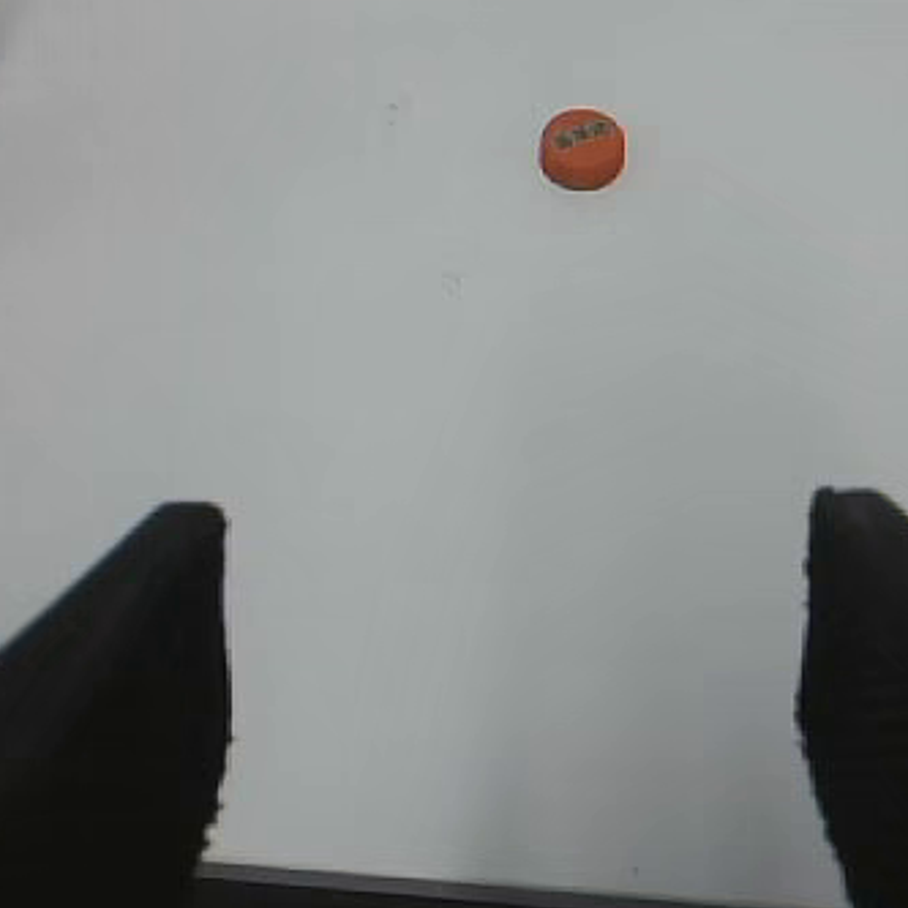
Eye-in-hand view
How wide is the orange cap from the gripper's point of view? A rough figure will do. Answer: Just about 3 centimeters.
